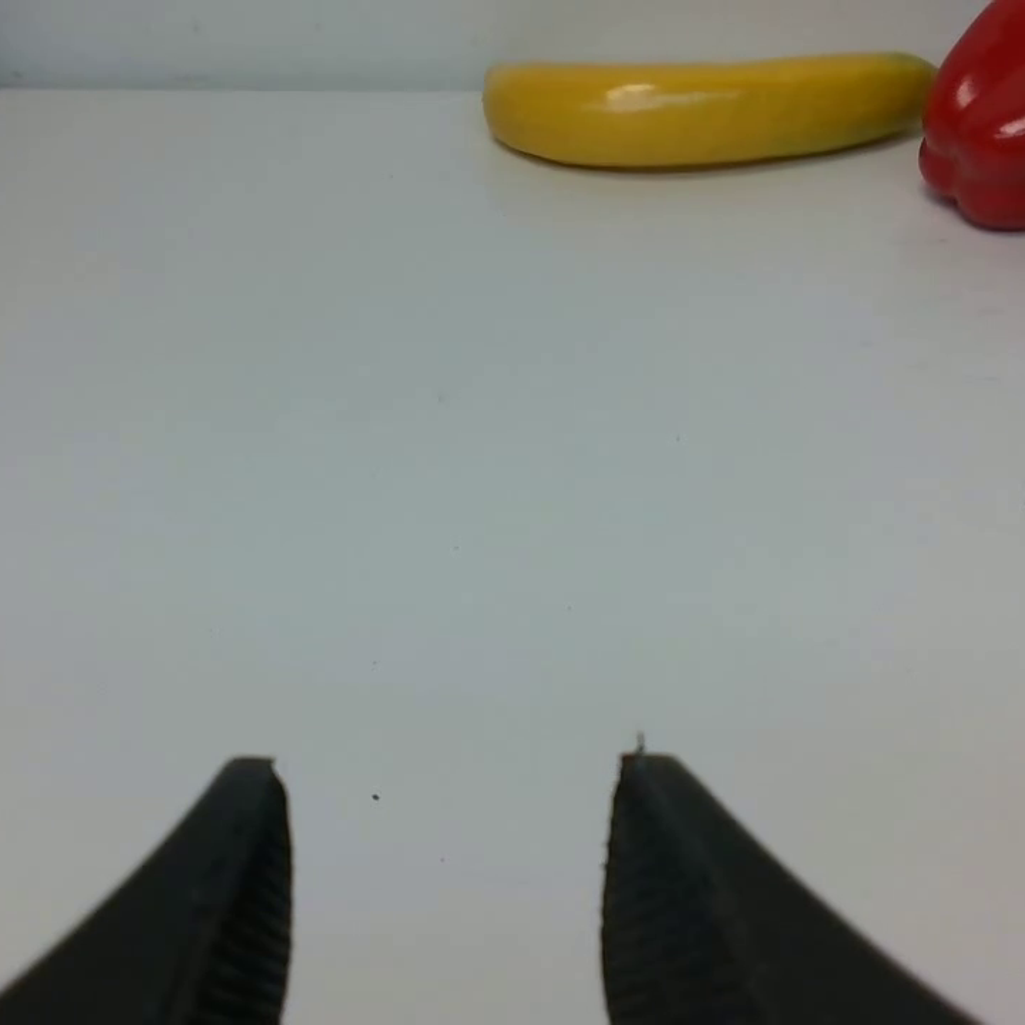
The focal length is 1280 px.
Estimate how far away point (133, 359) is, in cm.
40.9
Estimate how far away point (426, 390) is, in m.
0.39
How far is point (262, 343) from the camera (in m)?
0.41
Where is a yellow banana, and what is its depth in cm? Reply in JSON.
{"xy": [595, 116], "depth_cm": 47.3}
